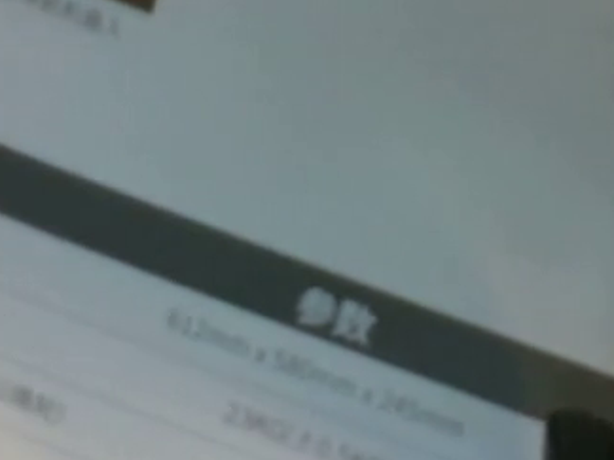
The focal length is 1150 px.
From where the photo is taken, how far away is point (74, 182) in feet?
0.462

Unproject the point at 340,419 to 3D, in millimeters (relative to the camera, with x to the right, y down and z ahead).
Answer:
(4, 22, 135)

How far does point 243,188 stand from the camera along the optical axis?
0.135 m

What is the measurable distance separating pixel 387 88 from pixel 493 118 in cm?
1.3

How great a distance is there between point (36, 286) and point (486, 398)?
5.6cm

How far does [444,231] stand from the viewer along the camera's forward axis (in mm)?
130

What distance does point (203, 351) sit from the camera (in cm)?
13.9

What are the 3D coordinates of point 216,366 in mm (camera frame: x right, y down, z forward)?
(-11, 16, 138)

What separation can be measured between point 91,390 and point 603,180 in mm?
66

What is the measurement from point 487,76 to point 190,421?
54 mm

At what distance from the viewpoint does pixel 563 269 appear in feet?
0.419

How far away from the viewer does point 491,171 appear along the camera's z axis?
12.8 centimetres

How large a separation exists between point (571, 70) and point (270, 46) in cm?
3.5

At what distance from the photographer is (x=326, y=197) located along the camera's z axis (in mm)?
133

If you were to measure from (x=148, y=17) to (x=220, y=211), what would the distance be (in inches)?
0.96

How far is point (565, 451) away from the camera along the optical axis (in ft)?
0.340

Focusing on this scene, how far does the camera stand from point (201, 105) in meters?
0.136

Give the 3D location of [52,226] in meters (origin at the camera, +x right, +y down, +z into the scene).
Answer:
(-0.031, -0.001, 0.142)
